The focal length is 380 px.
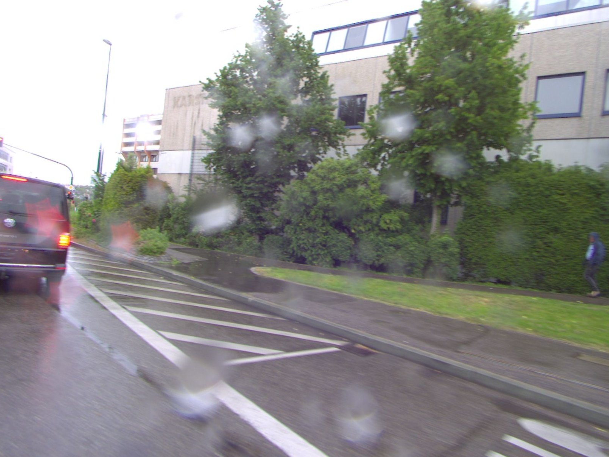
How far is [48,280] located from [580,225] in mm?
14117

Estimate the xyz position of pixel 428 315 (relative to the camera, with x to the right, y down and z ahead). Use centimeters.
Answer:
(277, 187, 833)

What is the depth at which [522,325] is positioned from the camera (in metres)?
7.90

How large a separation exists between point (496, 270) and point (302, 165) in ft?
30.8

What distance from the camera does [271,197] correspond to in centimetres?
1925

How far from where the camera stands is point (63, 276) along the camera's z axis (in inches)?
259

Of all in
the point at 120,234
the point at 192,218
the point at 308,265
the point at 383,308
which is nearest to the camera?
the point at 383,308

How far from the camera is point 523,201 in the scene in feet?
40.8

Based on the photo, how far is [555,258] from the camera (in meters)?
11.9

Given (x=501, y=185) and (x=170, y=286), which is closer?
(x=170, y=286)

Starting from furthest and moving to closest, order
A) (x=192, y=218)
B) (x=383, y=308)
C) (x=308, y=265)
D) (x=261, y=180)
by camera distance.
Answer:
(x=192, y=218) → (x=261, y=180) → (x=308, y=265) → (x=383, y=308)

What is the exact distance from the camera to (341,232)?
1875 centimetres

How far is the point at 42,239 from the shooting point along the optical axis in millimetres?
6393

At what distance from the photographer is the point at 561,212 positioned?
11933mm

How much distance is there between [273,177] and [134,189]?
627 cm

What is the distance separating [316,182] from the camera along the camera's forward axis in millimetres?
15548

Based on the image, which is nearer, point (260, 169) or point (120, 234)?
point (120, 234)

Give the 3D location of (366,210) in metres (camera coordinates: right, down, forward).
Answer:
(2.56, -0.69, 15.48)

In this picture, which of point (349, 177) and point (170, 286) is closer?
point (170, 286)

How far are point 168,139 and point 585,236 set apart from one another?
86.2 ft

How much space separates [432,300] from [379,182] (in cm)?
670

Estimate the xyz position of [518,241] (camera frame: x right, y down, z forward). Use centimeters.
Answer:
(713, 41, 1249)

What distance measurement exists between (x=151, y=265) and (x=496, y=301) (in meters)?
9.77
